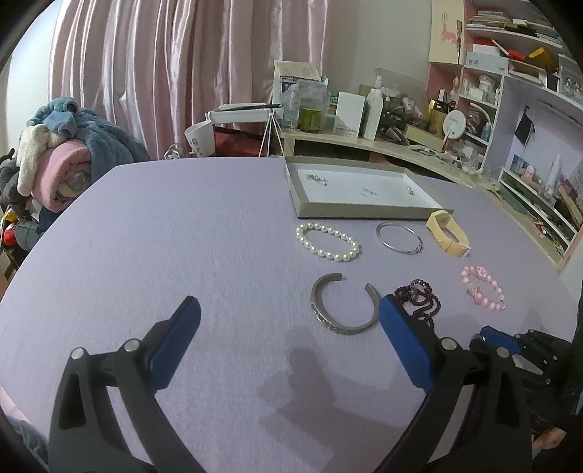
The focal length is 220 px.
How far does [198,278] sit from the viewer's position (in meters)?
0.211

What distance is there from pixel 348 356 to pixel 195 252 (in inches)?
7.60

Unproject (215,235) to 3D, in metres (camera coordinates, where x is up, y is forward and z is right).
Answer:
(0.004, 0.267, -0.093)

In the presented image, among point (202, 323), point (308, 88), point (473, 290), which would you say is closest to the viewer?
point (202, 323)

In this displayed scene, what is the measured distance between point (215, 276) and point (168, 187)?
9.69 inches

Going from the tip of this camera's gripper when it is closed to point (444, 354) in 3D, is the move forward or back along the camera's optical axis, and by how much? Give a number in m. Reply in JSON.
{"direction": "back", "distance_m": 0.071}

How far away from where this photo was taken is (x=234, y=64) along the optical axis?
0.776 m

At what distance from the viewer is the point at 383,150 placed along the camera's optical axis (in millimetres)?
775

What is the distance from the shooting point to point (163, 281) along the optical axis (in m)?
0.201

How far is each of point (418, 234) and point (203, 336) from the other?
31.7 cm

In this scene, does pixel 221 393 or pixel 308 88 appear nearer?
pixel 221 393

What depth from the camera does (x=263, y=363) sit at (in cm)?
15.2

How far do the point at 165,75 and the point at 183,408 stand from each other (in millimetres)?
1212

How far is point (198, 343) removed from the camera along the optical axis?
0.517ft

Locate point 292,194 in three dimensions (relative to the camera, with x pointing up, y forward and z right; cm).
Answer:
(6.7, 34.2, 0.2)

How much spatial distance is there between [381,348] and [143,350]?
178 mm

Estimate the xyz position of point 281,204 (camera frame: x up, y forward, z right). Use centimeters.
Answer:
(5.1, 33.4, -1.5)

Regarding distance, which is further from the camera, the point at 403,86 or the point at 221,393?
the point at 403,86

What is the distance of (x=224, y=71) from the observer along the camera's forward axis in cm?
81.8

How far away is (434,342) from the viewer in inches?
2.62

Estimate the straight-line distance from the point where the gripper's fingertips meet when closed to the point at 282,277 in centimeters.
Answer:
9.4

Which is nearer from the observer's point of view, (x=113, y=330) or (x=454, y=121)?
(x=113, y=330)

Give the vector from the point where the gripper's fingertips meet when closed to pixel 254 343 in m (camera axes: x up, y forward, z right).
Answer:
(-0.050, 0.034, -0.029)

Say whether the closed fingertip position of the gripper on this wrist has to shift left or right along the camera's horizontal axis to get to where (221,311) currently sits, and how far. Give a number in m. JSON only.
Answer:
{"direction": "left", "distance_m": 0.061}

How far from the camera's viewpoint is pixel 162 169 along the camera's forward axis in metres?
0.423

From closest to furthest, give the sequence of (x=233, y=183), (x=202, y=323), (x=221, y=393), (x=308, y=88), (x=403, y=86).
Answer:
(x=221, y=393) < (x=202, y=323) < (x=233, y=183) < (x=308, y=88) < (x=403, y=86)

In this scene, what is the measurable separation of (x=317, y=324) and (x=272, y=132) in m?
0.691
